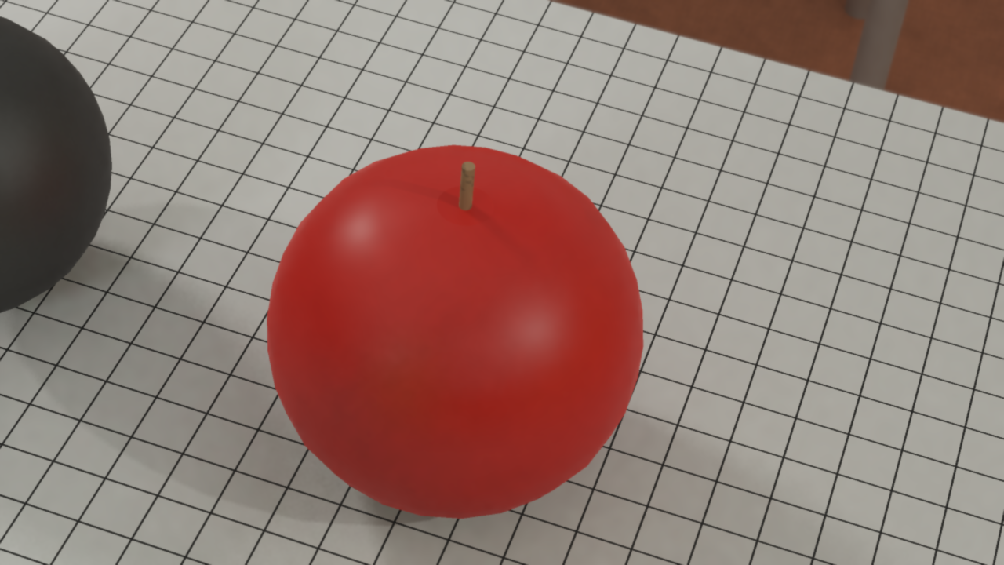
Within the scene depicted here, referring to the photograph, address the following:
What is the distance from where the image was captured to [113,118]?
486 mm

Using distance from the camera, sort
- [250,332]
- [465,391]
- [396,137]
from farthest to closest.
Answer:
[396,137] → [250,332] → [465,391]

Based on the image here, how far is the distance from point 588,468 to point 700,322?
0.170 ft

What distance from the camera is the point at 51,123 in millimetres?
403

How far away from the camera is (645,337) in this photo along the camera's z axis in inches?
17.61

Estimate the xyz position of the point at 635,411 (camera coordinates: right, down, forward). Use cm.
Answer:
(2.9, 2.8, 43.2)

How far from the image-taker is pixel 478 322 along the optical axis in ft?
1.18

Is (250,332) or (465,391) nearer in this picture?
(465,391)

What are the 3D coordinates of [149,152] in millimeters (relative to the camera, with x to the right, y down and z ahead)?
(-86, -32, 478)

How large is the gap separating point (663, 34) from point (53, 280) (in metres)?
0.19

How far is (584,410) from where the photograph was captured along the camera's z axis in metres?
0.37

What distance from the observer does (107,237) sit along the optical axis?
457mm

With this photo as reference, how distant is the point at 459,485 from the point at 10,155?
11.3 centimetres

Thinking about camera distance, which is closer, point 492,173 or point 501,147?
point 492,173

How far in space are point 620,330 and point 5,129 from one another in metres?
0.13

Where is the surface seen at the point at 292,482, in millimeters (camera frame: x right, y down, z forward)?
(-44, 42, 412)

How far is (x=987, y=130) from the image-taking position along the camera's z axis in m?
0.51

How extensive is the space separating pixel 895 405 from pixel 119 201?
18.7 centimetres

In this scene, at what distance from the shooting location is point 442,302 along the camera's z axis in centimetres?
36.1

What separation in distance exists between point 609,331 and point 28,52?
0.14m

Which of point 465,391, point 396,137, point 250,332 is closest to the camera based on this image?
point 465,391

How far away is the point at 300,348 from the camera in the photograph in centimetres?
37.3

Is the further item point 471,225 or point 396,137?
point 396,137
